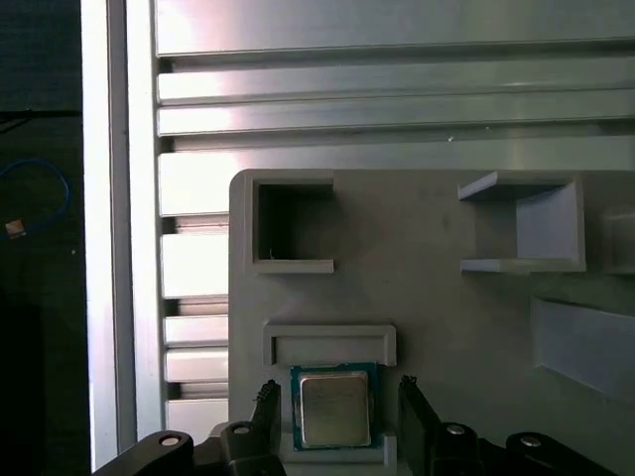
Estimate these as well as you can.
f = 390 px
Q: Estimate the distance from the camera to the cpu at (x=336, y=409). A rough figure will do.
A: 166 mm
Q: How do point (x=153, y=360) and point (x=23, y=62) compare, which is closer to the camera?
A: Point (x=153, y=360)
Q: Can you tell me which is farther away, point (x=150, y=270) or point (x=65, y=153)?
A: Point (x=65, y=153)
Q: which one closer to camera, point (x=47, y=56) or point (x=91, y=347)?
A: Point (x=91, y=347)
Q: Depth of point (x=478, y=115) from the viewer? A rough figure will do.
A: 193 mm
